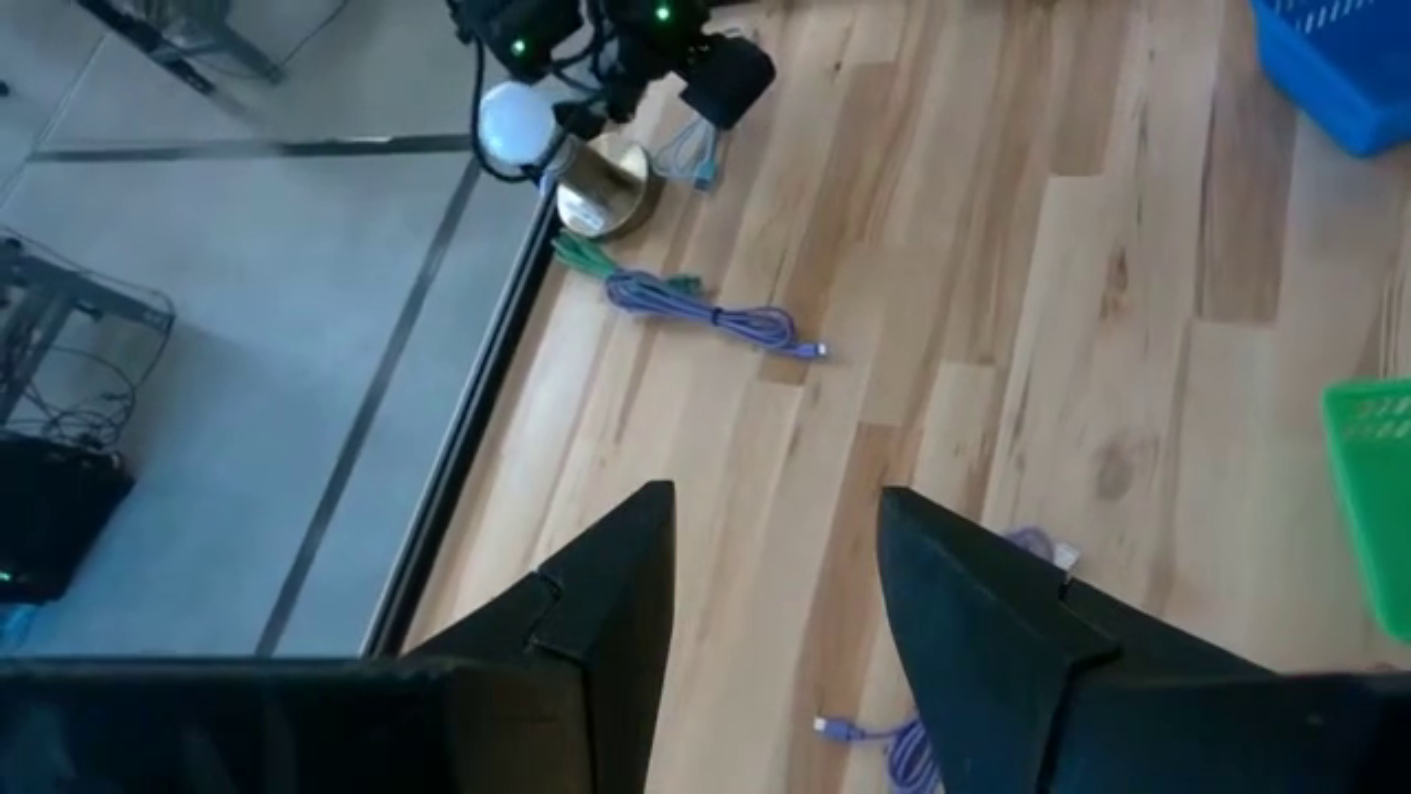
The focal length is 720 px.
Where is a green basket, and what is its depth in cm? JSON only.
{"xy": [1363, 406], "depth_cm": 33.1}
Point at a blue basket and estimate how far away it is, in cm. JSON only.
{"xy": [1334, 43], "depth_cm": 42.7}
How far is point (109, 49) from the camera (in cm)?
375.6
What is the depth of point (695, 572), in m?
0.491
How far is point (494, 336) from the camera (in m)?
0.634
